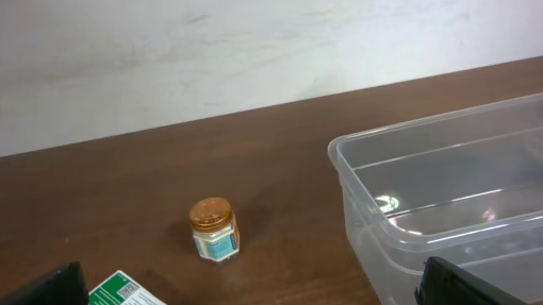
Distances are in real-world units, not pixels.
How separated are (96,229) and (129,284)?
0.479 ft

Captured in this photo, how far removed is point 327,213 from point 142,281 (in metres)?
0.20

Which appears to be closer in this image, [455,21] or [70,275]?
[70,275]

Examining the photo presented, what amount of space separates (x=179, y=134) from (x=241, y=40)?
189 millimetres

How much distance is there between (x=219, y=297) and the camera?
0.30 metres

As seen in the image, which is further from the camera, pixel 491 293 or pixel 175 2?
pixel 175 2

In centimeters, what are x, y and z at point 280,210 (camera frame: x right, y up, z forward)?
(0.9, -6.5, 38.5)

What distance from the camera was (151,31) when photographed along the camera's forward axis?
548 mm

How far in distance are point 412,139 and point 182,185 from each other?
0.29 metres

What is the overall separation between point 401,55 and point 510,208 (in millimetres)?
360

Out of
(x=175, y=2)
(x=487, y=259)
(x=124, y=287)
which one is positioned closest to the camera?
(x=487, y=259)

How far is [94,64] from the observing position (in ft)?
1.84

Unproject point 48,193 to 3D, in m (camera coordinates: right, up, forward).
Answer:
(-0.323, -0.060, 0.484)

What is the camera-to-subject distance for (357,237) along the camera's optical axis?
30.0 cm

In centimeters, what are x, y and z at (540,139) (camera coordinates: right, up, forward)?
(26.6, 1.3, 35.1)

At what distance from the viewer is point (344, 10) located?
1.872 ft

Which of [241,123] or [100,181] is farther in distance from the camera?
[241,123]

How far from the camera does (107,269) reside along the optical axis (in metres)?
0.34

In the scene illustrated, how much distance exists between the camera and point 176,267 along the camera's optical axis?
1.094ft

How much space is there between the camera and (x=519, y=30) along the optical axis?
0.62m

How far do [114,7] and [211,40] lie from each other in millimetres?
155

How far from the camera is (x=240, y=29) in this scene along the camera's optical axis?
564 mm

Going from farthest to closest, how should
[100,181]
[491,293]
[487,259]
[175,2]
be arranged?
1. [175,2]
2. [100,181]
3. [487,259]
4. [491,293]
